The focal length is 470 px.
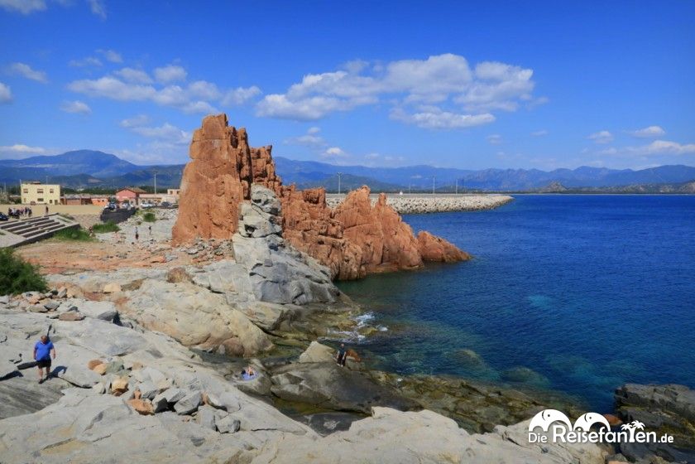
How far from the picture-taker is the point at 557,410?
70.7 feet

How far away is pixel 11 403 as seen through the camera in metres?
14.7

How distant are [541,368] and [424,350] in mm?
6793

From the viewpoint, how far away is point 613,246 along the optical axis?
2987 inches

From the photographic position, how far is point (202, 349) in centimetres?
2597

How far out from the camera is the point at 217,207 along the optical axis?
43.4m

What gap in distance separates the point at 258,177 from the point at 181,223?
8824 mm

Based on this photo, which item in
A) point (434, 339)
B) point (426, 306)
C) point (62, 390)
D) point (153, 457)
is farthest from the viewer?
point (426, 306)

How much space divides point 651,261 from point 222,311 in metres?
57.6

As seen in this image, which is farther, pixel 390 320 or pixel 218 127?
pixel 218 127

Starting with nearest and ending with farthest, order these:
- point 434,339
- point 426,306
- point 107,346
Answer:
1. point 107,346
2. point 434,339
3. point 426,306

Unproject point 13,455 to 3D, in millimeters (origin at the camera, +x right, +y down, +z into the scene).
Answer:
(-8622, 5758, 12234)

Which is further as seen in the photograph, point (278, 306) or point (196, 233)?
point (196, 233)

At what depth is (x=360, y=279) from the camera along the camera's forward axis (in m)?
51.1

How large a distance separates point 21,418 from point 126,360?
5352 millimetres

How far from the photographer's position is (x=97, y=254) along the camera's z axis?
40.8m

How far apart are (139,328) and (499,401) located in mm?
18603

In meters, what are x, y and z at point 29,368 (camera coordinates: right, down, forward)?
(-11.39, 4.88, 16.97)

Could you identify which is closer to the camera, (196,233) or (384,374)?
(384,374)

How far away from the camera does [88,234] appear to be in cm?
5516

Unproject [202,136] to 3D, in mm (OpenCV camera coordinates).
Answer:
(-13659, -8989, 44562)

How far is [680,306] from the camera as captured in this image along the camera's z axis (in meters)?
39.9

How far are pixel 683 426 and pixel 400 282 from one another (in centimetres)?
3015
